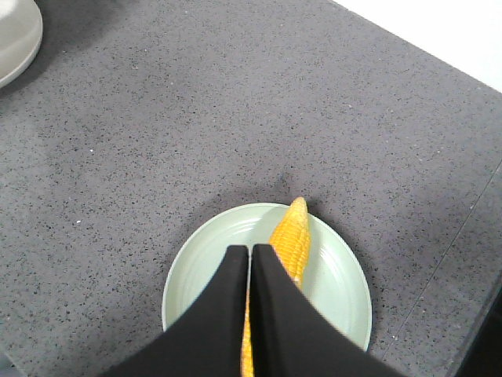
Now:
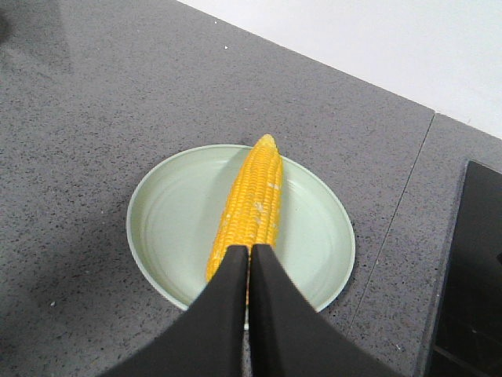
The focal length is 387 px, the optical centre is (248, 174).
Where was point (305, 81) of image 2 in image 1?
[370, 73]
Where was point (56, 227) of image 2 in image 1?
[112, 290]
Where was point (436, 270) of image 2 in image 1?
[457, 350]
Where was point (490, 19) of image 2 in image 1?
out of view
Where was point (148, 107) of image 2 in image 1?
[192, 136]
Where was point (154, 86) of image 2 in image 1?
[199, 103]
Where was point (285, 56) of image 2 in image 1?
[352, 31]
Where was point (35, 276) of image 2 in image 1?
[98, 340]
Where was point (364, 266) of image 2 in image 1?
[381, 342]
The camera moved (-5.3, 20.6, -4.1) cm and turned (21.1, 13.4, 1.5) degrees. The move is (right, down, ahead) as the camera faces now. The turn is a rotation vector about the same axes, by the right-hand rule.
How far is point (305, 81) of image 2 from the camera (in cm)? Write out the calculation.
In image 1: (370, 73)
Lens distortion: small
With the camera's turn undone = (370, 73) rotated by (-21.1, -13.4, -1.5) degrees = (272, 218)
Parallax in y = 218 - 81 = 137 px
Pixels from centre = 218 - 174 = 44 px
Depth = (focal length * move down - pixels from centre * move ahead) / parallax = (387 * 20.6 - 44 * (-4.1)) / 137 = (7972.2 - (-180.4)) / 137 = 8152.6 / 137 = 59.5 cm
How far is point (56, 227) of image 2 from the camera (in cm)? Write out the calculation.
In image 1: (112, 290)
Lens distortion: small
With the camera's turn undone = (112, 290) rotated by (-21.1, -13.4, -1.5) degrees = (-44, 515)
Parallax in y = 515 - 227 = 288 px
Pixels from centre = 515 - 174 = 341 px
Depth = (focal length * move down - pixels from centre * move ahead) / parallax = (387 * 20.6 - 341 * (-4.1)) / 288 = (7972.2 - (-1398.1)) / 288 = 9370.3 / 288 = 32.5 cm
